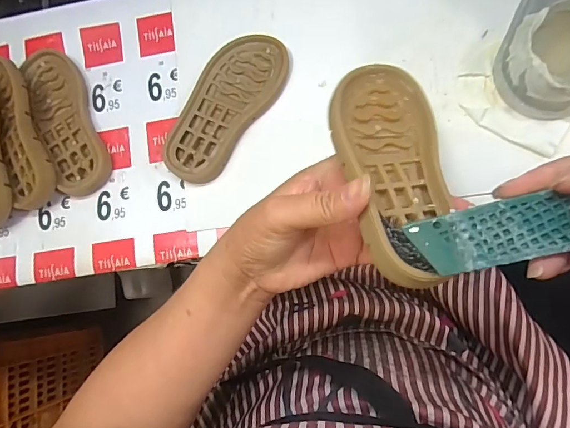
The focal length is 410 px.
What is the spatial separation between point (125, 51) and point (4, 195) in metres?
0.169

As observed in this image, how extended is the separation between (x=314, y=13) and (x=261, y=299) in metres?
0.259

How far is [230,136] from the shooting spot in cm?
35.4

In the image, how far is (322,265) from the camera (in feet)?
0.870

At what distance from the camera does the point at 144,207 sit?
36.4 centimetres

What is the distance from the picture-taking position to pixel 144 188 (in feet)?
1.201

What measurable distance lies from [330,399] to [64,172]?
299 mm

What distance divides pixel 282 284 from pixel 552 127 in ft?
0.831

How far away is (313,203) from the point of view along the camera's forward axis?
21.9 cm

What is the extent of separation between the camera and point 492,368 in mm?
421

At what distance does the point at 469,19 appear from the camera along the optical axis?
1.170 ft

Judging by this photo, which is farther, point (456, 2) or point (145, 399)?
point (456, 2)

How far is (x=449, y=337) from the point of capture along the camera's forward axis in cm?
42.8

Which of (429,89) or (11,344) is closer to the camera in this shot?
(429,89)

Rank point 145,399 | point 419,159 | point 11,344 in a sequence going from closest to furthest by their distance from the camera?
point 419,159 → point 145,399 → point 11,344

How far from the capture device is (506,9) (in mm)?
350

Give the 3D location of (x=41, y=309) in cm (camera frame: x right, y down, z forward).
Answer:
(-43.5, 17.1, 73.3)

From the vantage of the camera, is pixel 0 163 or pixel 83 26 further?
pixel 83 26

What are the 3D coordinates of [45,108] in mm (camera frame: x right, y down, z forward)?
(-226, -100, 390)

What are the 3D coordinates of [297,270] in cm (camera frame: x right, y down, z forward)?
(0.8, 3.7, 26.3)

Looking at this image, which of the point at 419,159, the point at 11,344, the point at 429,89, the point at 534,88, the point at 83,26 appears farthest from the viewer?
the point at 11,344

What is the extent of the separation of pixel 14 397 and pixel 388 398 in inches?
33.69

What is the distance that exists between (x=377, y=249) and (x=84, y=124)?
0.300 meters
